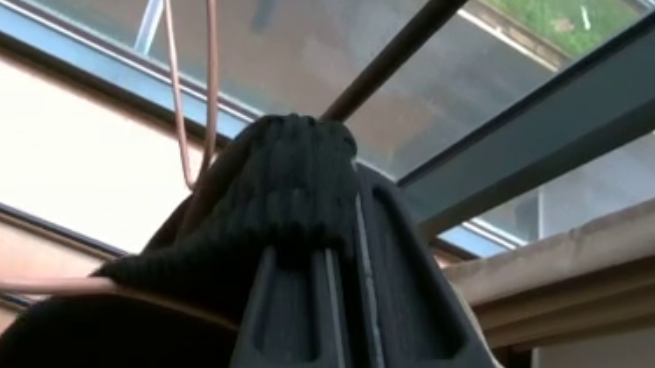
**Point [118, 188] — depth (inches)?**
Depth: 46.4 in.

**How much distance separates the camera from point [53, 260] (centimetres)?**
I'd say 106.9 cm.

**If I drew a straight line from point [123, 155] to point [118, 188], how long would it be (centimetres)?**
Roughly 8.0 cm.

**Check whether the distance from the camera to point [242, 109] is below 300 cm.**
Yes

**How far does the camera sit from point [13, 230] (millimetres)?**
1053 mm from the camera.

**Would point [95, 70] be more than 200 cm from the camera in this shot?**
No

